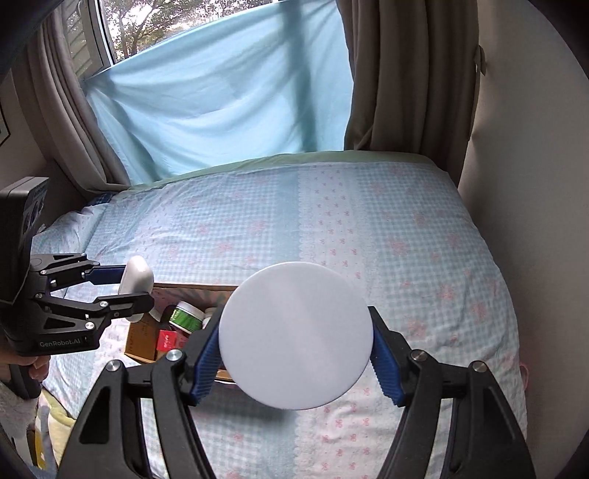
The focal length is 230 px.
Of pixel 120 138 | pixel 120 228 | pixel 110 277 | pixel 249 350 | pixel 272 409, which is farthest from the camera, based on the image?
pixel 120 138

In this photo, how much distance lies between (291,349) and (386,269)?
430 millimetres

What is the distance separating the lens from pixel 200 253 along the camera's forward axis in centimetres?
56.7

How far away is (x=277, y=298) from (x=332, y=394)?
48 mm

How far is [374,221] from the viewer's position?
0.543 metres

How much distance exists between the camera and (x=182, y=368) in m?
0.071

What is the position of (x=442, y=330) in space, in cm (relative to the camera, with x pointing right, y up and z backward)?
(29.5, -15.6, -36.0)

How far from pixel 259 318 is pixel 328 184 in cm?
61.0

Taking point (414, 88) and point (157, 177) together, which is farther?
point (157, 177)

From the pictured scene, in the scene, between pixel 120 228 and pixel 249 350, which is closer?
pixel 249 350

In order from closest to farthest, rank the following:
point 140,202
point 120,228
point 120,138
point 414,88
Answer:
point 414,88 → point 120,228 → point 140,202 → point 120,138

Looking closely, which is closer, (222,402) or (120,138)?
(222,402)

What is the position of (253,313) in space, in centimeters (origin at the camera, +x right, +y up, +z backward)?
(-1.8, -2.7, -9.6)

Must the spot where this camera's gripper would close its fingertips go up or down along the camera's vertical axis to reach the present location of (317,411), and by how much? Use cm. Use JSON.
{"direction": "down", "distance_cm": 24.2}

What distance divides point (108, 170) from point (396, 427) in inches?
60.63

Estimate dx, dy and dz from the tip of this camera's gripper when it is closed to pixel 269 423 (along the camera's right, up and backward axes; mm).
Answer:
(-45, -270, -188)

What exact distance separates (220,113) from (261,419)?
1059mm

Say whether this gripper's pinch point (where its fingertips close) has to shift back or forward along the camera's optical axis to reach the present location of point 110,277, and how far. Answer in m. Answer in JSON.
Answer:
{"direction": "forward", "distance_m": 0.039}

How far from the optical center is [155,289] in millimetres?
430

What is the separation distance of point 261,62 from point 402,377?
98.1 cm

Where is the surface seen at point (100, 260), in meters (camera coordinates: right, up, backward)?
(-0.746, -0.031, -0.630)

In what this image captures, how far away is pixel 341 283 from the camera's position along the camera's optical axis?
0.098 m

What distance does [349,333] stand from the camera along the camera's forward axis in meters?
0.088

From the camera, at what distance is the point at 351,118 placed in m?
0.694

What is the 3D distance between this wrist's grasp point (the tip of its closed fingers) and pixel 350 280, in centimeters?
35.8

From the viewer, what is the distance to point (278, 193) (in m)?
0.655

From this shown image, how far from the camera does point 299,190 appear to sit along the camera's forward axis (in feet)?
2.133
